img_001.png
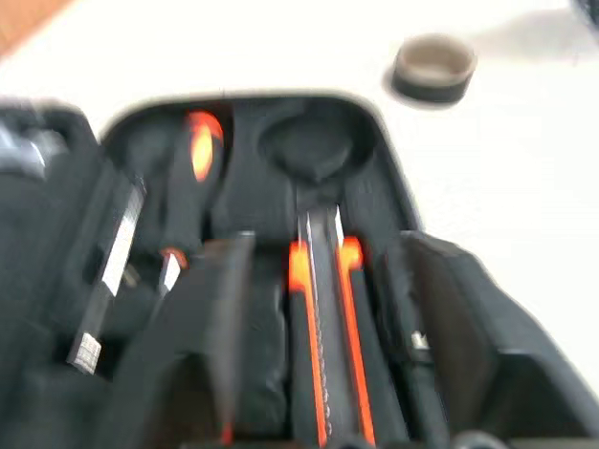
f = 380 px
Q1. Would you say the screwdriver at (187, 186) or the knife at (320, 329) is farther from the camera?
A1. The screwdriver

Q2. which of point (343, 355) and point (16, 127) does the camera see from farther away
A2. Point (16, 127)

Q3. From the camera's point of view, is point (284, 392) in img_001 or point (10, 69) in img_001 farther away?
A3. Point (10, 69) in img_001

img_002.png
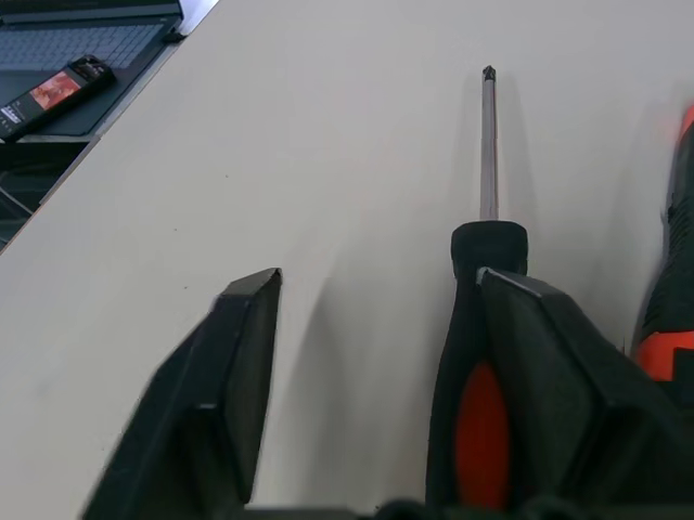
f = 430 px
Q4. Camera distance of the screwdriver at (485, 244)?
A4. About 110 millimeters

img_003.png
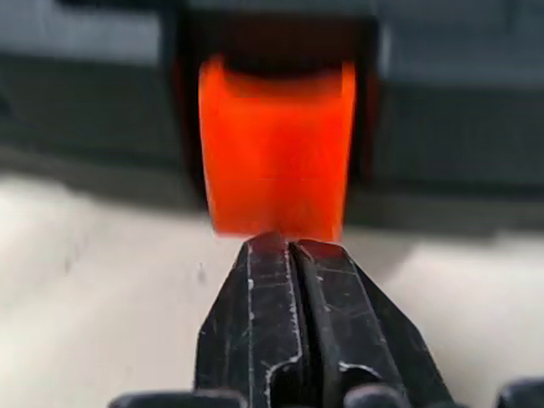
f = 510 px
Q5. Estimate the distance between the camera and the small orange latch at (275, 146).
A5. About 98 millimeters

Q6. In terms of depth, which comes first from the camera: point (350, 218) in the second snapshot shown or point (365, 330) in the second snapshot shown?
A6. Point (365, 330) in the second snapshot shown

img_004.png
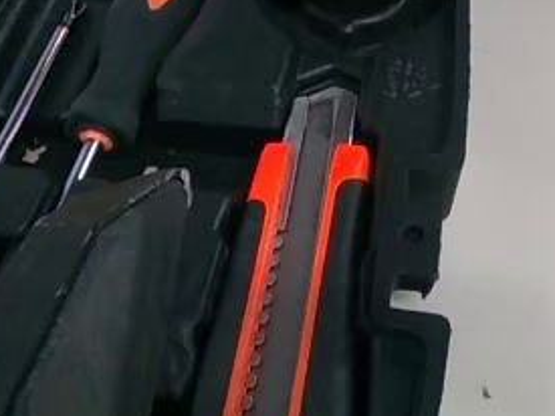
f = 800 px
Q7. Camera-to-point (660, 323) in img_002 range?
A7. About 105 millimeters

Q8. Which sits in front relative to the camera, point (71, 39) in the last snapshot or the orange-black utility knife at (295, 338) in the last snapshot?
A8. The orange-black utility knife at (295, 338) in the last snapshot

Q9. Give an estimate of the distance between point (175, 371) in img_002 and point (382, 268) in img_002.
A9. About 76 millimeters

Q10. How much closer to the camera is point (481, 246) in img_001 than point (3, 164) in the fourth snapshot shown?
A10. 39 millimeters

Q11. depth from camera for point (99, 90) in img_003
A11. About 97 millimeters

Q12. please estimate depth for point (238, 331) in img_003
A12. About 69 millimeters

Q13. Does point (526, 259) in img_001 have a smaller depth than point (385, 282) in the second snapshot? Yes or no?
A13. No

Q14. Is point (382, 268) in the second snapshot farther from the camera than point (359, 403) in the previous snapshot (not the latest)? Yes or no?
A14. Yes

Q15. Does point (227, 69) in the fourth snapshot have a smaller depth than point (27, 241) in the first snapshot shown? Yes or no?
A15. No

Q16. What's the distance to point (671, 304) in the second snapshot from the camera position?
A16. About 106 millimeters

